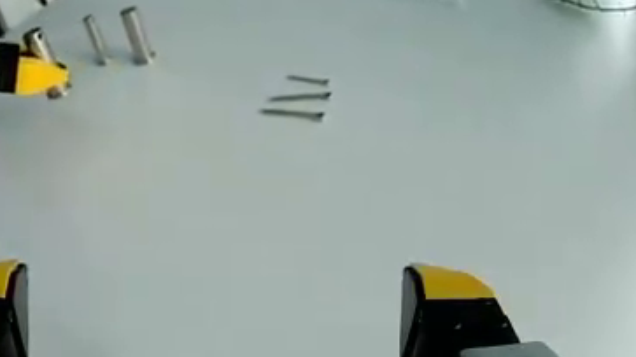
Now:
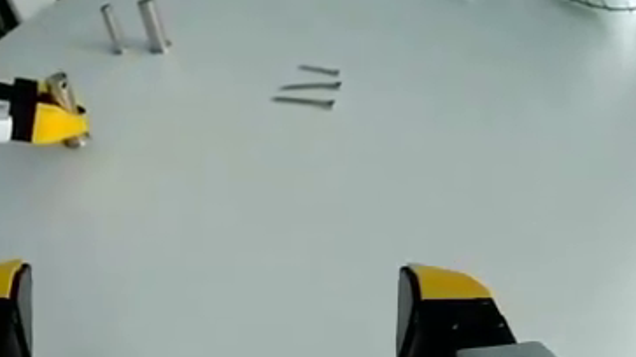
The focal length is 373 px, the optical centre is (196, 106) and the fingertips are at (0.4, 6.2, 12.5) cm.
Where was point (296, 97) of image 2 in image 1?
[285, 109]
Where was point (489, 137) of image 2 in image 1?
[483, 144]
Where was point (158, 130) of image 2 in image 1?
[144, 142]
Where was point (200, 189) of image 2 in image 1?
[188, 204]
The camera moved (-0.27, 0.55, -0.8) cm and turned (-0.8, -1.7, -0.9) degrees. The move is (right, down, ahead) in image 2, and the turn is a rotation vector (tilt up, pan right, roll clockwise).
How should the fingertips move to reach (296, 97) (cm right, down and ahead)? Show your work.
In image 1: (285, 109)
Lens distortion: small
With the camera's turn undone = (285, 109) rotated by (0.8, 1.7, 0.9) degrees = (297, 105)
Parallax in y = 105 − 97 = 8 px, too small to triangulate
Depth by eye ≈ 31.1 cm
Right of the camera ≈ 8.6 cm
Down from the camera ≈ -0.7 cm
Offset = (right, down, depth) − fingertips = (8.6, -0.7, 31.1) − (0.4, 6.2, 12.5) = (8.2, -6.9, 18.6) cm
Would closing now pinch that exact spot? no
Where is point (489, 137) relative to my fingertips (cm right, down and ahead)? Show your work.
In image 1: (483, 144)
Lens distortion: too large to triangulate
Depth by eye ≈ 22.1 cm
Right of the camera ≈ 22.6 cm
Down from the camera ≈ 2.4 cm
Offset = (right, down, depth) − fingertips = (22.6, 2.4, 22.1) − (0.4, 6.2, 12.5) = (22.2, -3.8, 9.6) cm
Would closing now pinch that exact spot? no
